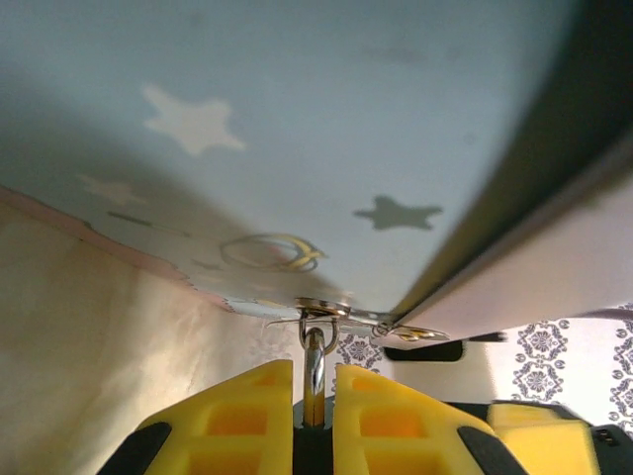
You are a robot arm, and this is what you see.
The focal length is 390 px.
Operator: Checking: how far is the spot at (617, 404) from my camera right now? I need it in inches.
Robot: 22
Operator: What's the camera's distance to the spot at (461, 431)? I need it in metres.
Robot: 0.06
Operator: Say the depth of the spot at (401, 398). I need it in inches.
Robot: 3
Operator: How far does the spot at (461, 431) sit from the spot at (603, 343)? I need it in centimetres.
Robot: 66
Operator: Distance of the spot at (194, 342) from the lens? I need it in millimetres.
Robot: 129
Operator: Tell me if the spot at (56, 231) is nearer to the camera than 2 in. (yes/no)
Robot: No.
